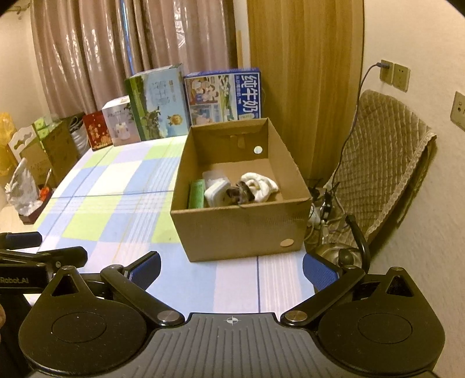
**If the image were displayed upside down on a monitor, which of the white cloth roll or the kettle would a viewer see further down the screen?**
The white cloth roll.

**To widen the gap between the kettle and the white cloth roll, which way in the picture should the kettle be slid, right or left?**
Right.

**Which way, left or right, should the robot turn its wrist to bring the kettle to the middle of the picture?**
Right.

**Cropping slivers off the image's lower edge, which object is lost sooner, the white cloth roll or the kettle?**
The kettle.

